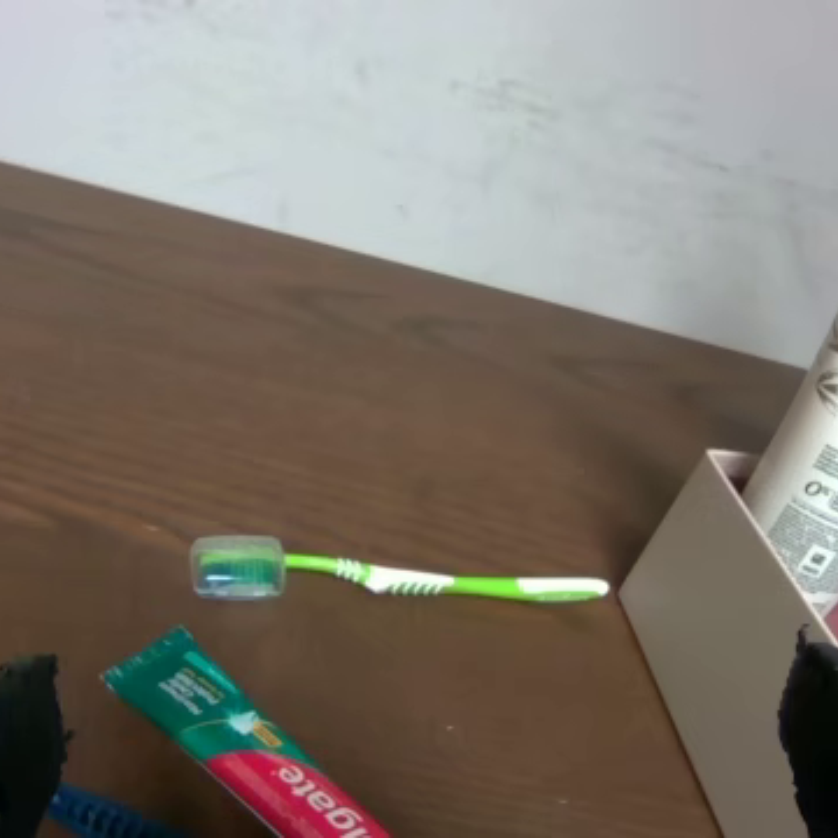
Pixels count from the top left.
1. Which way should the gripper move sideways to bump into the red-green toothpaste tube, left or right, from the camera's view?
Left.
2. In an upside-down mirrored copy of this picture, flipped only top to bottom, which half holds the red-green toothpaste tube: right or left?
Left.
